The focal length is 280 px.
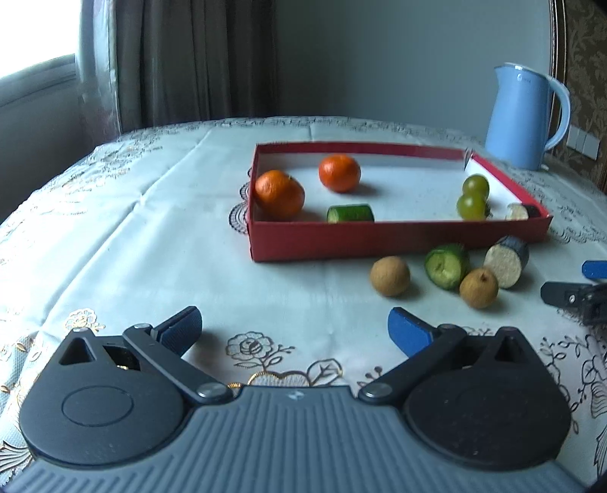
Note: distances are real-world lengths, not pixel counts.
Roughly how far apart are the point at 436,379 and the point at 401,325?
6.5 centimetres

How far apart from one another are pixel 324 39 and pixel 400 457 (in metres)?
1.38

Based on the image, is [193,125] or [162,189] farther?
[193,125]

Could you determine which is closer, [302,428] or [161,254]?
[302,428]

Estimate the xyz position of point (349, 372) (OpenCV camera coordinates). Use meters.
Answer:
(0.027, 0.067, 0.132)

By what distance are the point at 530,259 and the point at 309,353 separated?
9.32 inches

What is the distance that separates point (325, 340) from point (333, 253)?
0.07 meters

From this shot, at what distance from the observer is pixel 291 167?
13.76 inches

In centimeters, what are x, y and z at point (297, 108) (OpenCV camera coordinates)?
(0.4, -63.8, 126.6)

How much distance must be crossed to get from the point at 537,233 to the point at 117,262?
0.40 meters

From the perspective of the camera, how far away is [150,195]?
297 millimetres

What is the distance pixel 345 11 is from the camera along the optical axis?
3.069 feet

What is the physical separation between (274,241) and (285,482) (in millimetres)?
165

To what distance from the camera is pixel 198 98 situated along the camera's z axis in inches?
32.76

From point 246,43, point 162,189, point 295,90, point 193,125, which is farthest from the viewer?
point 295,90

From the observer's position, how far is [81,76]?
0.53 meters

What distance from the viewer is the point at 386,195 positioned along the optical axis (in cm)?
29.6

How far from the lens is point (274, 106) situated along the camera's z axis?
4.242 feet

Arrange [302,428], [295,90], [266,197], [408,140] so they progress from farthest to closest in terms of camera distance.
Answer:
[295,90] → [408,140] → [266,197] → [302,428]

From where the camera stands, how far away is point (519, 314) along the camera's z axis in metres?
0.16

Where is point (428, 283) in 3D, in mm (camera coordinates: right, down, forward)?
(95, 30, 187)

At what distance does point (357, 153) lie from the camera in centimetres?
35.2

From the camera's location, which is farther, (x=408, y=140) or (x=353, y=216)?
(x=408, y=140)
